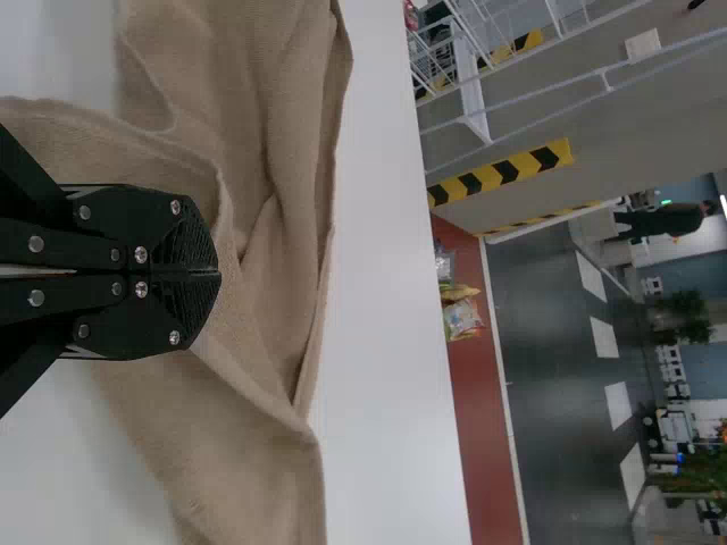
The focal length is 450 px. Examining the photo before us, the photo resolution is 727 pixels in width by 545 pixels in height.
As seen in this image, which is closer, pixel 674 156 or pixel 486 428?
pixel 674 156

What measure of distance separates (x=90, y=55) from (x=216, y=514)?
0.980 feet

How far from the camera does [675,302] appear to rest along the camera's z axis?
424.42 inches

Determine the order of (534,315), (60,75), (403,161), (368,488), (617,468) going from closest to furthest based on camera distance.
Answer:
1. (60,75)
2. (368,488)
3. (403,161)
4. (534,315)
5. (617,468)

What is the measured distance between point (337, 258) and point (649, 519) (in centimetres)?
756.5

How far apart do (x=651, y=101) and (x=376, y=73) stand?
1.767 metres

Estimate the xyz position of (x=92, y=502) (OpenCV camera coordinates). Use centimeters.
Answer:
(-14.1, 11.9, 22.6)

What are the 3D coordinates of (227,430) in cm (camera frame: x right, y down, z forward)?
(-9.0, 10.3, 28.4)

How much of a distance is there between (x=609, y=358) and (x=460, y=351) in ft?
16.559

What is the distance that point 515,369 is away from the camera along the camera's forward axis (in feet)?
10.502

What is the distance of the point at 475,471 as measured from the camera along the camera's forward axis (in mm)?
2353

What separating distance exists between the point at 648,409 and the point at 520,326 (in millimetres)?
7106

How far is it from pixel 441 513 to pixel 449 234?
2358 mm

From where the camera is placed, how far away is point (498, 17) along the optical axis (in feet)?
7.137

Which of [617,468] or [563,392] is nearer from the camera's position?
[563,392]

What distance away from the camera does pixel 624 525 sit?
16.261 feet

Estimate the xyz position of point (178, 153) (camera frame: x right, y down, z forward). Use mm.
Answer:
(-124, -76, 291)

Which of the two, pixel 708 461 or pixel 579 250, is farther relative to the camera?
pixel 708 461

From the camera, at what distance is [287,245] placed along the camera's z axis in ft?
1.148

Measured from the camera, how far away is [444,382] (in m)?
0.553

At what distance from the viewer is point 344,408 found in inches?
15.59

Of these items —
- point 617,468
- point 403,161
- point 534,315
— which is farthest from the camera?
point 617,468

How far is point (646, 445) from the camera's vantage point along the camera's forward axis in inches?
300.51
